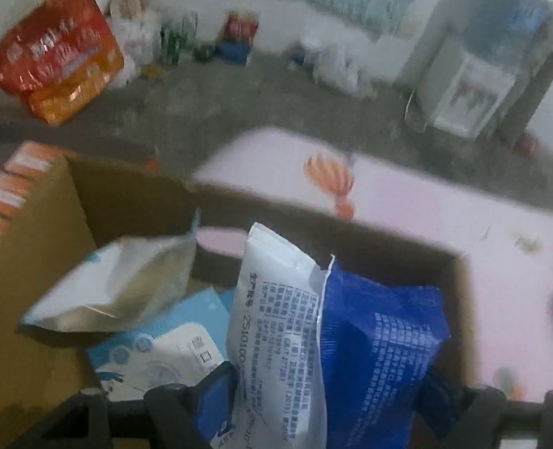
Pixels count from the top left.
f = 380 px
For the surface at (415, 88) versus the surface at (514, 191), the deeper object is the surface at (415, 88).
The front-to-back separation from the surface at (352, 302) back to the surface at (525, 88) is 4.0ft.
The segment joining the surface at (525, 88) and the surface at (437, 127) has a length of 1.5ft.
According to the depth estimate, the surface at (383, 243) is 0.8ft from the camera.
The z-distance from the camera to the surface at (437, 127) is 4.8ft.
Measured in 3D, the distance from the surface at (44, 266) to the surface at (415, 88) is 5.6ft.
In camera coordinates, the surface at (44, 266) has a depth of 0.7ft.
